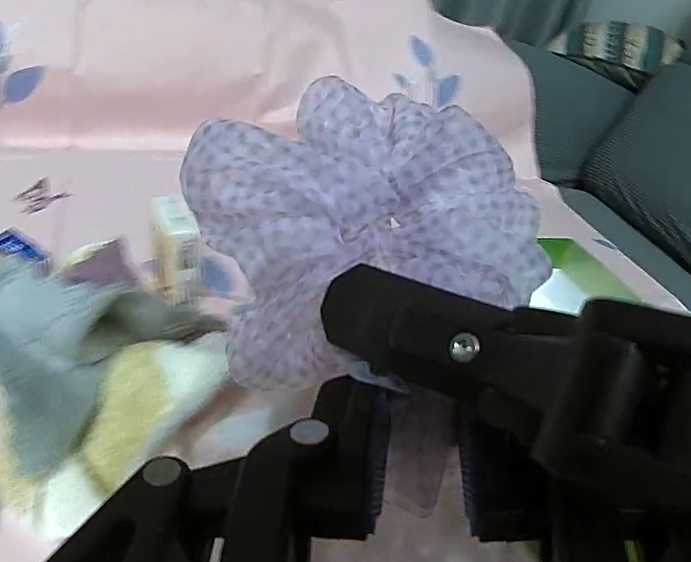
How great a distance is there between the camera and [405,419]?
10.6cm

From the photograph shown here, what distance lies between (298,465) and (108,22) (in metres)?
0.573

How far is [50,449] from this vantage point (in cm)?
18.7

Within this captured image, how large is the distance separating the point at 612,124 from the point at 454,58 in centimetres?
45.1

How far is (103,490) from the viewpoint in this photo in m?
0.201

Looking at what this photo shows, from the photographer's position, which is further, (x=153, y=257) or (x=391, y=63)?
(x=391, y=63)

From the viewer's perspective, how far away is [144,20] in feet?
1.580

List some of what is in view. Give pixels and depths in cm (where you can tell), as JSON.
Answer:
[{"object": "lilac dotted mesh scrunchie", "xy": [366, 208]}, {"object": "grey cloth", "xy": [34, 342], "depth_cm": 20.7}]

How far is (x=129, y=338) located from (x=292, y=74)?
44.3 cm

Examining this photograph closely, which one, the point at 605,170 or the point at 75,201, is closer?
the point at 75,201

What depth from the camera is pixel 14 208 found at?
0.363 metres

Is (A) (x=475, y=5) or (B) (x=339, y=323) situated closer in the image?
(B) (x=339, y=323)

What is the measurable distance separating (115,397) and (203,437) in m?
0.055

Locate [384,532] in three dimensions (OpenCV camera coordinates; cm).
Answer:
(1.5, 13.5, 23.6)

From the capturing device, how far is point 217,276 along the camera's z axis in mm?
375

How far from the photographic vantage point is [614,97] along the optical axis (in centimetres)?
89.0

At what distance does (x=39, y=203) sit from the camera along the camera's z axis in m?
0.380

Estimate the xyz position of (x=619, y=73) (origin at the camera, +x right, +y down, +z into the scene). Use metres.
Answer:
(0.619, -0.470, 0.910)
